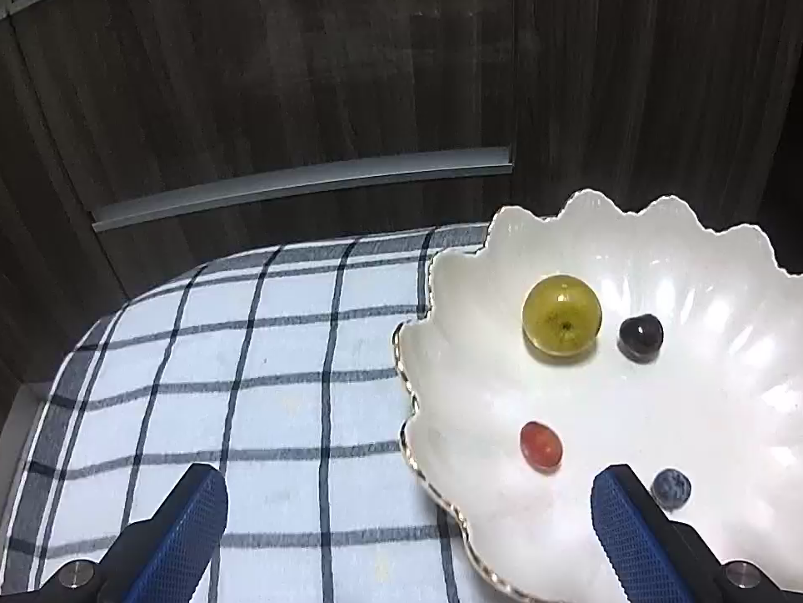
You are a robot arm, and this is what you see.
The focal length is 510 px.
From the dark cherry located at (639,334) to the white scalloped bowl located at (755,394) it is 9.1 cm.
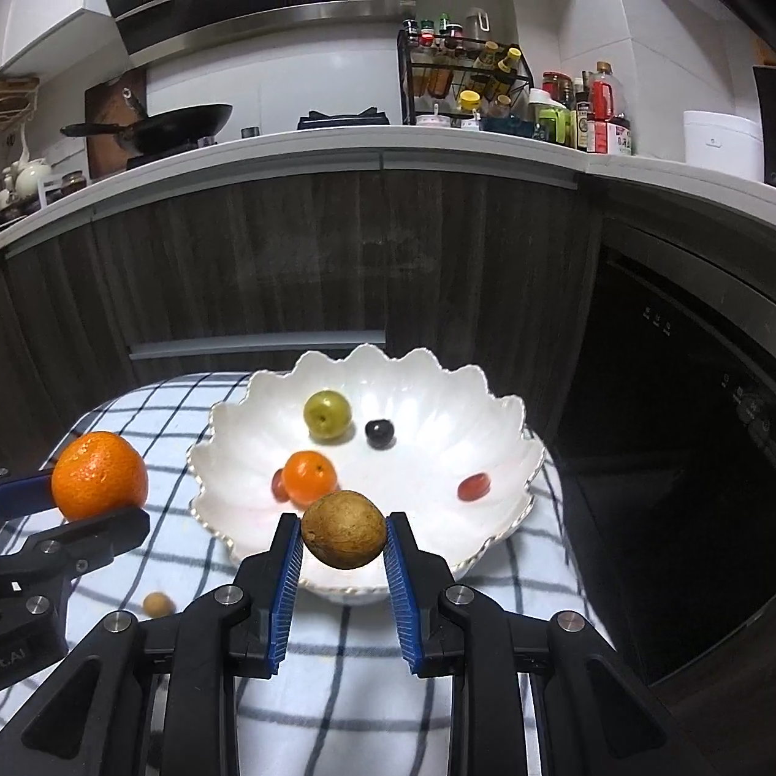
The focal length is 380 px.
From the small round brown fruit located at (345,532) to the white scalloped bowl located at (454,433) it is 27.6 cm.
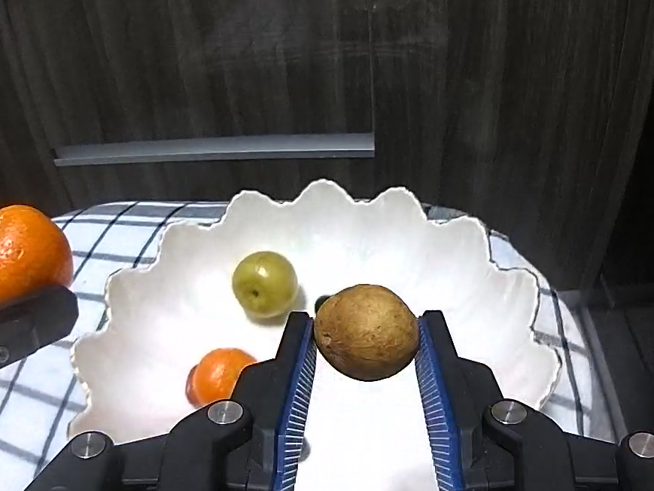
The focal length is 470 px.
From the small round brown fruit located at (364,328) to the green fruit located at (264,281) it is 21.9 cm.
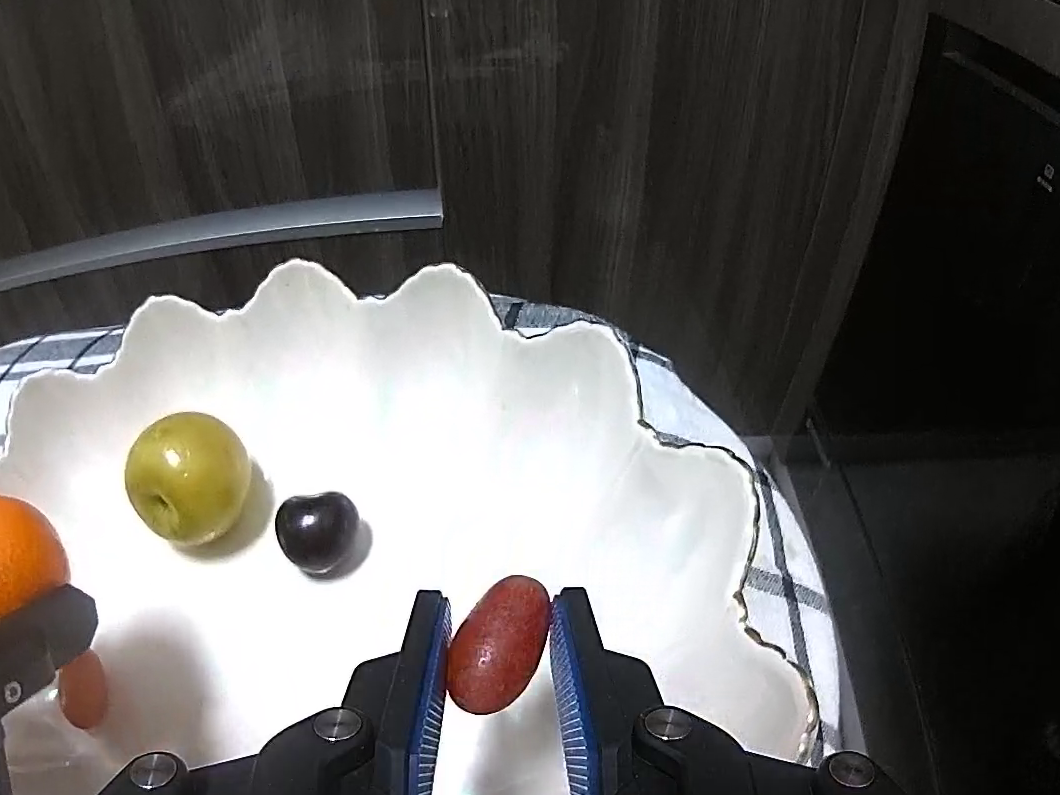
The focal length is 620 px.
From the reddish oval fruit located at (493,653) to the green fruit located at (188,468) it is 13.5 cm.
